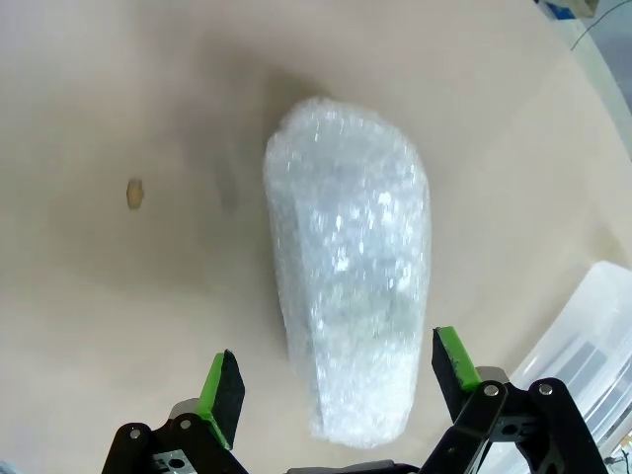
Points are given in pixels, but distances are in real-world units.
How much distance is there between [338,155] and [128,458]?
4.36 inches

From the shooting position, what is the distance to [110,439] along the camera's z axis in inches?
9.20

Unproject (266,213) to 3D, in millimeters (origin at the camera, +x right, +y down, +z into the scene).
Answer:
(-26, -14, 190)

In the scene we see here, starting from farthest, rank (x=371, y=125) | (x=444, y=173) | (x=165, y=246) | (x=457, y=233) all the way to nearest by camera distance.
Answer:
(x=457, y=233), (x=444, y=173), (x=165, y=246), (x=371, y=125)

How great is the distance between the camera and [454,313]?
25.9 cm

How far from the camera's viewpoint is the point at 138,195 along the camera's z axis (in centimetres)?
16.8

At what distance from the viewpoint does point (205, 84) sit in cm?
15.5

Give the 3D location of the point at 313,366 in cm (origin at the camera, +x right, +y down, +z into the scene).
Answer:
(-0.1, 5.4, 14.7)

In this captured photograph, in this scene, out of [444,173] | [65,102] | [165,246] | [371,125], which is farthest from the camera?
[444,173]

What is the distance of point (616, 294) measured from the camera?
251 millimetres

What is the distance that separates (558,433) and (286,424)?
0.787ft

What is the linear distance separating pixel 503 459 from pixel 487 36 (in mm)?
348

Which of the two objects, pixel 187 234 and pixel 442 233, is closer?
pixel 187 234

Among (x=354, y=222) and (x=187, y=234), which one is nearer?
(x=354, y=222)

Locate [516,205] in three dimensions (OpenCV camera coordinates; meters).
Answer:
(0.148, -0.025, 0.233)

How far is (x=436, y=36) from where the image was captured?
17.0cm

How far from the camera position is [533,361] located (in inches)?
11.88

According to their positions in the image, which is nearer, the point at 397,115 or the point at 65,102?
the point at 65,102

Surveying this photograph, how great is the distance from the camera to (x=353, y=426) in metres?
0.164

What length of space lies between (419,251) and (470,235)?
0.405ft

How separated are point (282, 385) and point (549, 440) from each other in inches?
8.04

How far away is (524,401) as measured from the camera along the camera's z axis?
3.37 inches

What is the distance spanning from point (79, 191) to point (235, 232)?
8.9cm
